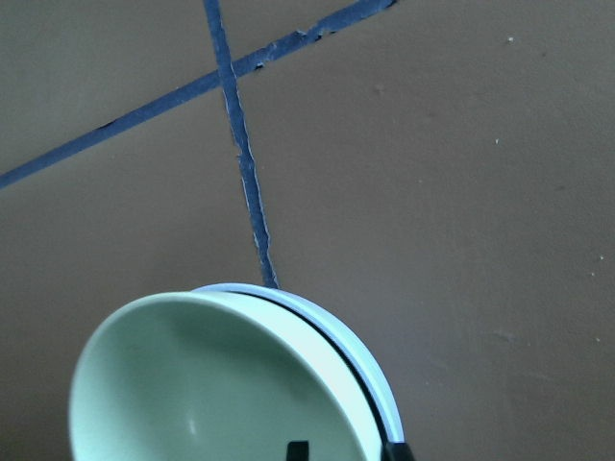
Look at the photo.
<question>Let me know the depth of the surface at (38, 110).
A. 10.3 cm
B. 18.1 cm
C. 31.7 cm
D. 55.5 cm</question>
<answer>C</answer>
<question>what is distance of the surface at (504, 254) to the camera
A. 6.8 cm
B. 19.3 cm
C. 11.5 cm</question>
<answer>B</answer>
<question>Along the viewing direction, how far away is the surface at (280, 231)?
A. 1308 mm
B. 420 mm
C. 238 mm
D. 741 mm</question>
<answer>C</answer>
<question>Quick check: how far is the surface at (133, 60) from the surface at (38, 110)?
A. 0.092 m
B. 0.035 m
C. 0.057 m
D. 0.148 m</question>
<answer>A</answer>
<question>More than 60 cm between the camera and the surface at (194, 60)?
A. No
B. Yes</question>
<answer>A</answer>
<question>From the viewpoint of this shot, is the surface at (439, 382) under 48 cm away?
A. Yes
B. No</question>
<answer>A</answer>
